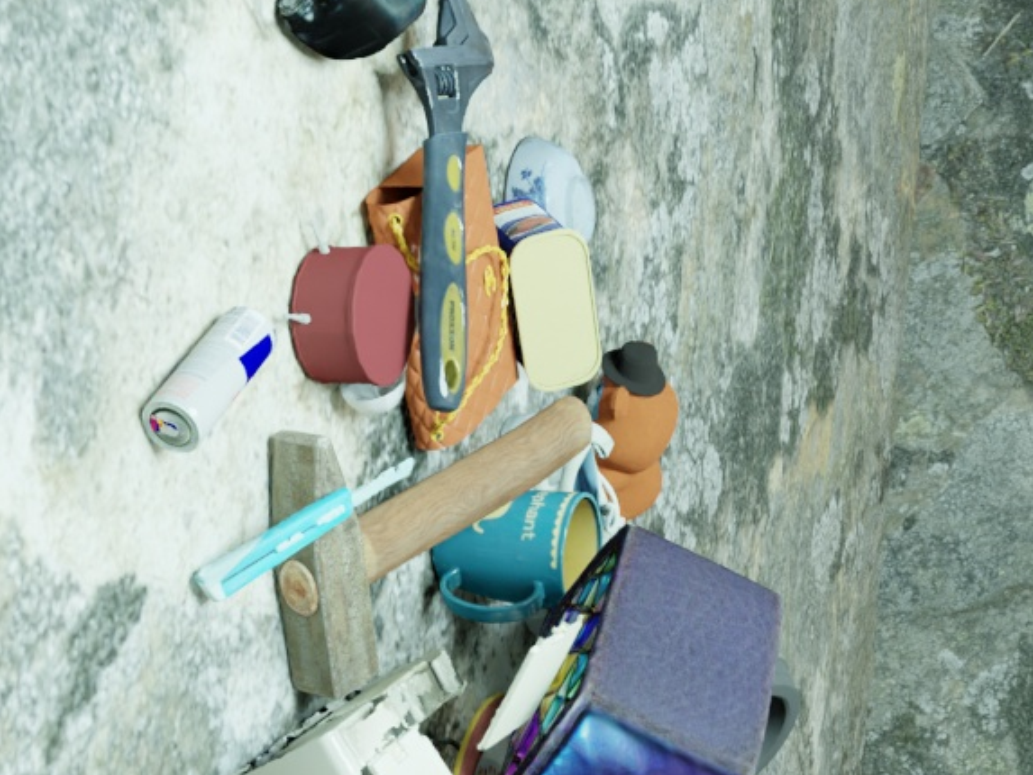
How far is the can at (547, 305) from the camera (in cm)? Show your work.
Opposite edges: (525, 196), (557, 392)
Actual size parallel to the image plane: about 14.1 cm
Size in the image = sqrt((557 - 525)^2 + (392 - 196)^2) = 199 px
Focal length: about 1650 px
Distance = focal length * actual size / size in the image = 1650 * 14.1 / 199 = 116.9 cm
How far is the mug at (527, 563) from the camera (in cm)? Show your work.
Opposite edges: (445, 606), (601, 512)
Actual size parallel to the image plane: about 12.7 cm
Size in the image = sqrt((601 - 445)^2 + (606 - 512)^2) = 182 px
Distance = focal length * actual size / size in the image = 1650 * 12.7 / 182 = 115.1 cm
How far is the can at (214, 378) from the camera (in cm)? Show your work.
Opposite edges: (261, 311), (156, 443)
Actual size parallel to the image plane: about 8.7 cm
Size in the image = sqrt((261 - 156)^2 + (443 - 311)^2) = 169 px
Distance = focal length * actual size / size in the image = 1650 * 8.7 / 169 = 84.9 cm
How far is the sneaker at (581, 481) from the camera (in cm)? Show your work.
Opposite edges: (599, 424), (529, 631)
Actual size parallel to the image plane: about 17.5 cm
Size in the image = sqrt((599 - 529)^2 + (631 - 424)^2) = 219 px
Distance = focal length * actual size / size in the image = 1650 * 17.5 / 219 = 131.8 cm
